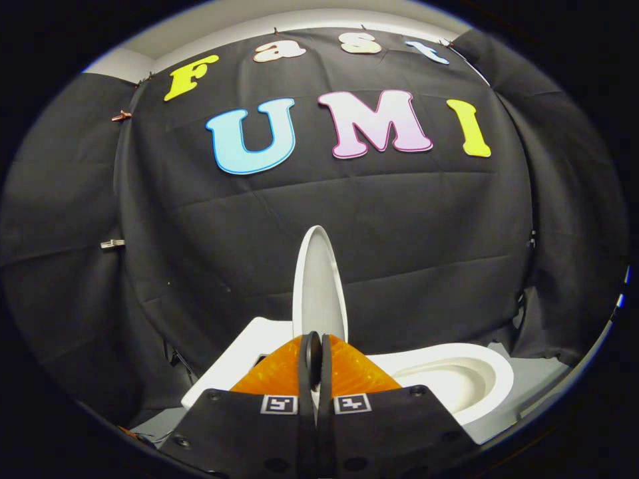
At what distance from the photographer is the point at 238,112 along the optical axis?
24.43 inches

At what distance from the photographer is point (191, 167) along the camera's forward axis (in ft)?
2.094

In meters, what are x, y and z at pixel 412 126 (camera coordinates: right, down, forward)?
(0.328, -0.464, 0.623)

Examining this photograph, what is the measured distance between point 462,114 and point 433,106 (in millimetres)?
140

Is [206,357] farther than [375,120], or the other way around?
[206,357]

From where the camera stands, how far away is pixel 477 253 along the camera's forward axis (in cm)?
66.8

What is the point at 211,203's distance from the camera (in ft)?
2.132

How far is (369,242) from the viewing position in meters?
0.665

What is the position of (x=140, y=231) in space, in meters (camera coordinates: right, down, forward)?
(-0.710, -0.048, 0.654)

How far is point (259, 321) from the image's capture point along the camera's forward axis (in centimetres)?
45.6

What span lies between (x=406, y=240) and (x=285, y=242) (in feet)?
1.256

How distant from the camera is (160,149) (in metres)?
0.628

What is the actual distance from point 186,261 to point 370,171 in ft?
2.339

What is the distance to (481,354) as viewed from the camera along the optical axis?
372 millimetres

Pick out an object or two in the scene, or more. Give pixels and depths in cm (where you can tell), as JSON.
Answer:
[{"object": "open white toilet bowl", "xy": [462, 380], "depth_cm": 36.0}, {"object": "grey floor", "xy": [540, 386]}, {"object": "white toilet lid", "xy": [319, 286]}]

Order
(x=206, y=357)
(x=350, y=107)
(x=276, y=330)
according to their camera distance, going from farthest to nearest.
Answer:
(x=206, y=357)
(x=350, y=107)
(x=276, y=330)

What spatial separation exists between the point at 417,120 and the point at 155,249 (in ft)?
3.655
